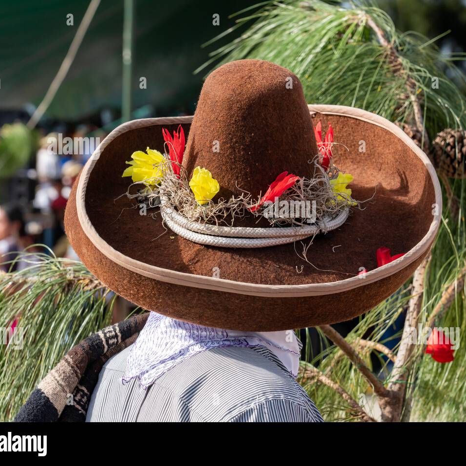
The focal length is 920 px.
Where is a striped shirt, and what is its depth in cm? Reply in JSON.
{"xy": [205, 390], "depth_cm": 110.9}
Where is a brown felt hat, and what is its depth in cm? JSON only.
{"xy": [252, 164], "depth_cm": 117.8}
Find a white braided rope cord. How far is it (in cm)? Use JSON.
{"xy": [242, 232], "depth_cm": 115.6}
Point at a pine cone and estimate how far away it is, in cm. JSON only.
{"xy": [460, 154], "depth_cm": 143.1}
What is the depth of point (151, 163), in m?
1.242
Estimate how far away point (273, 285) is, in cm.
110.1
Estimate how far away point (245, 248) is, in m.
1.159
